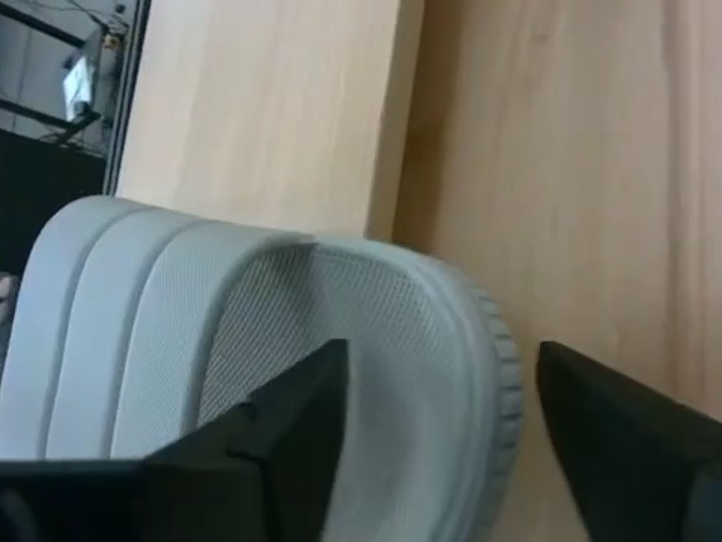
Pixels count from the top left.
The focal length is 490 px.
<question>Estimate depth: the spot at pixel (706, 384).</question>
<answer>About 12.2cm.</answer>
<question>What depth would a depth sensor at the camera report for the spot at pixel (279, 301)?</question>
<answer>It's about 11.7cm away.</answer>
<question>The spot at pixel (205, 170) closer than the spot at pixel (295, 246)? Yes or no?</question>
<answer>No</answer>
<question>Can you see whether the spot at pixel (247, 341) or the spot at pixel (197, 467) is farther from the camera?</question>
<answer>The spot at pixel (247, 341), it's more distant.</answer>
